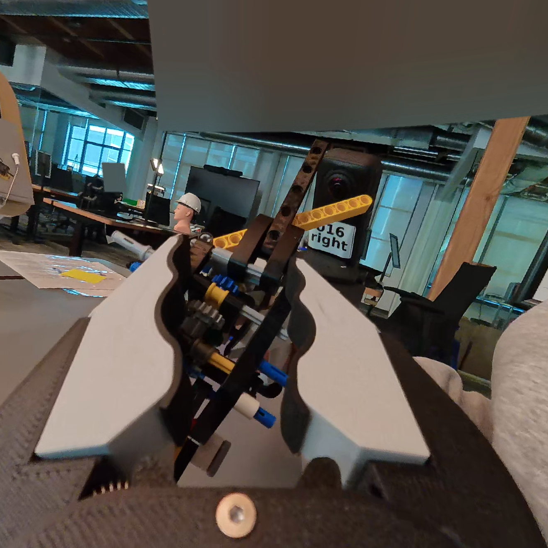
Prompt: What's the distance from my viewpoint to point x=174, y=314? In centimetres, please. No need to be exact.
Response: Somewhere near 10 centimetres.

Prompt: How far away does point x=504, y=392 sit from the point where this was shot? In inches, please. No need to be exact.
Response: 6 inches, roughly.

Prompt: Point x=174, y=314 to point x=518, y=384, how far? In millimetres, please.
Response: About 138 millimetres.

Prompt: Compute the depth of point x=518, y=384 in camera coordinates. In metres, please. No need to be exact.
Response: Its depth is about 0.14 metres.

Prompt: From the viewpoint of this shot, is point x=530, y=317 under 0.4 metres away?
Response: Yes

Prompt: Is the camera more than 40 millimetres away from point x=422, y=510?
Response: Yes

